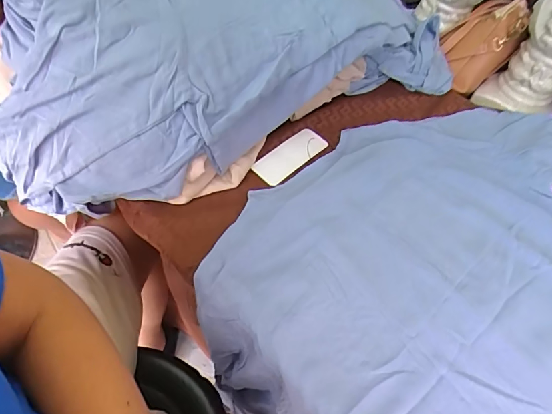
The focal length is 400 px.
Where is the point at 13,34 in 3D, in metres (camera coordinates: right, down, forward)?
(-0.308, -0.202, 0.462)

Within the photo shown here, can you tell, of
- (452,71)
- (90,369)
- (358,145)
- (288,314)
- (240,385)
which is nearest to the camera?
(90,369)

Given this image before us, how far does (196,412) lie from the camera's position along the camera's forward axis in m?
0.549

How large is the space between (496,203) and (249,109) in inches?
14.56

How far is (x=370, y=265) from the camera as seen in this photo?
0.493 metres

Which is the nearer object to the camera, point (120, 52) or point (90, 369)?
point (90, 369)

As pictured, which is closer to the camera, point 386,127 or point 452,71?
point 386,127

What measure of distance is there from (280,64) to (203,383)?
1.501ft

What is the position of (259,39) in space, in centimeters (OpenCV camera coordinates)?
(-2.1, -21.5, 50.7)

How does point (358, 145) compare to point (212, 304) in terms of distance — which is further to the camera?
point (358, 145)

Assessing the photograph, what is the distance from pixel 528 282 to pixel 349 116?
13.60 inches

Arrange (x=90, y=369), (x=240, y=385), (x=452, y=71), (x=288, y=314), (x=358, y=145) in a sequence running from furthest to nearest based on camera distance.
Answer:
1. (x=452, y=71)
2. (x=358, y=145)
3. (x=240, y=385)
4. (x=288, y=314)
5. (x=90, y=369)

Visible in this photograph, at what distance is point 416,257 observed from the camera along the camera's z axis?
50.2 cm

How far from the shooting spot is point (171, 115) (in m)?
0.467

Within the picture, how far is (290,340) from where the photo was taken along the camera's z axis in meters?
0.424

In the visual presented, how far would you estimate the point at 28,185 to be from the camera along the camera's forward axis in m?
0.488

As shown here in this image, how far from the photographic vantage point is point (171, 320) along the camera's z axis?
955 millimetres

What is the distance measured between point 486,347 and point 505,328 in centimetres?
3.7

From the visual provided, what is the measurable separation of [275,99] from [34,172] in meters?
0.311

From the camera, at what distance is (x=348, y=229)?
1.697 ft

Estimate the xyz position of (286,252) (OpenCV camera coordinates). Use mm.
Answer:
(13, 55, 484)

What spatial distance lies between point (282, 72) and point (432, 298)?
33.5cm

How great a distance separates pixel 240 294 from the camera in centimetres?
44.0
